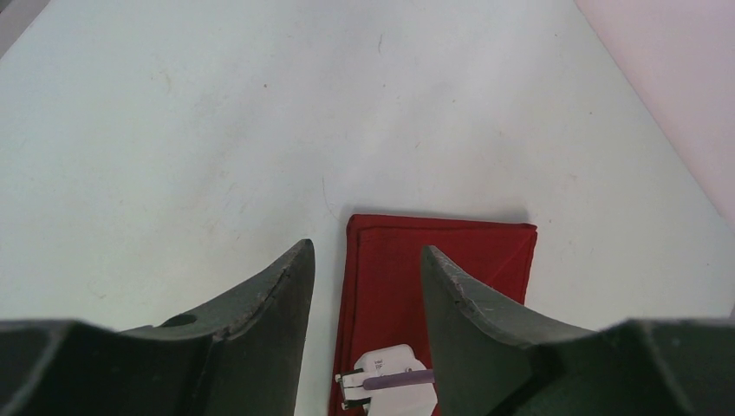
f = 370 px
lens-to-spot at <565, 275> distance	51.4 centimetres
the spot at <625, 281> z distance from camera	57.8 centimetres
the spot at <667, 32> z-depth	44.0 centimetres
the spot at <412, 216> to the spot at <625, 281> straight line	41.3 centimetres
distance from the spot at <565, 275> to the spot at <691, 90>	29.6 centimetres
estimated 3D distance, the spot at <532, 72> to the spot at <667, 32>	16.3 centimetres
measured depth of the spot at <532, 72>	45.3 centimetres
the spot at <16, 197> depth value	25.6 centimetres
